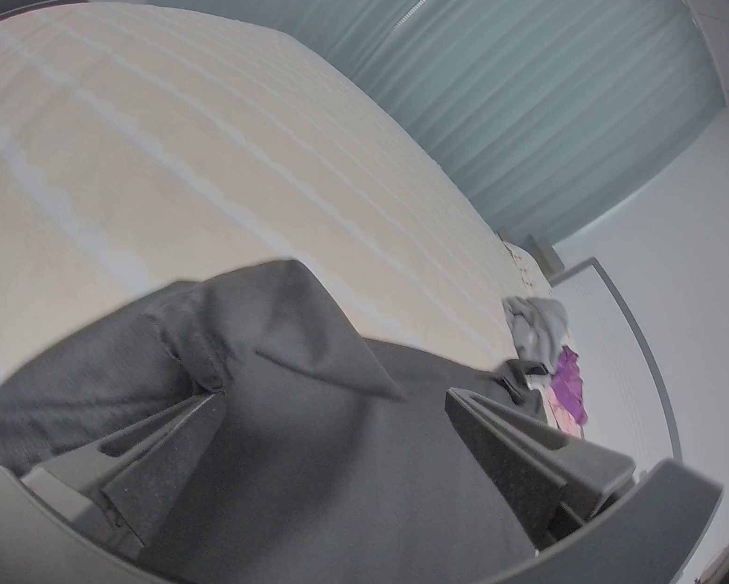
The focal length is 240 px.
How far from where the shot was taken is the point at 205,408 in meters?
0.07

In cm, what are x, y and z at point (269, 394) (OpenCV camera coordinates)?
(-4.4, 4.9, 10.4)

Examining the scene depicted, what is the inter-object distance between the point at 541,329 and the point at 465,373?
0.35m

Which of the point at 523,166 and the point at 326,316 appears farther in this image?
the point at 523,166

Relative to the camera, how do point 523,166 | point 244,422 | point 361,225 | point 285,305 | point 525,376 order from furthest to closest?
1. point 523,166
2. point 525,376
3. point 361,225
4. point 285,305
5. point 244,422

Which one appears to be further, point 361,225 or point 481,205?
point 481,205

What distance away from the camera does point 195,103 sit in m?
0.15

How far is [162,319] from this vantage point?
0.268 feet

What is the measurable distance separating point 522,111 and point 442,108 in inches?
17.71

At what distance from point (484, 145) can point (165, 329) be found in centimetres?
158.3

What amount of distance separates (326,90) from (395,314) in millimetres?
534

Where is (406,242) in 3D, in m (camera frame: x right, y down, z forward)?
(0.053, -0.062, 0.300)

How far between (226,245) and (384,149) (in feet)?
1.47

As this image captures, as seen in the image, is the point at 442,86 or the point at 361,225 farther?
the point at 442,86

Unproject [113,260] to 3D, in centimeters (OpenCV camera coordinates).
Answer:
(-11.7, -1.3, 7.6)

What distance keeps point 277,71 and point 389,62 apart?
1.03m

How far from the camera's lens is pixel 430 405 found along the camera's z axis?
0.18 meters

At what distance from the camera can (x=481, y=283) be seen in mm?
478

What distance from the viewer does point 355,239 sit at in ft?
0.73

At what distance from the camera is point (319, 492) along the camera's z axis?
97mm

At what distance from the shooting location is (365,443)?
0.13 m

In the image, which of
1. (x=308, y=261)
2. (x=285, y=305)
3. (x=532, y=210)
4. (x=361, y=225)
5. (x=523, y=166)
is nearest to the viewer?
(x=285, y=305)

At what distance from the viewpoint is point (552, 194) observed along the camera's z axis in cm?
129.2
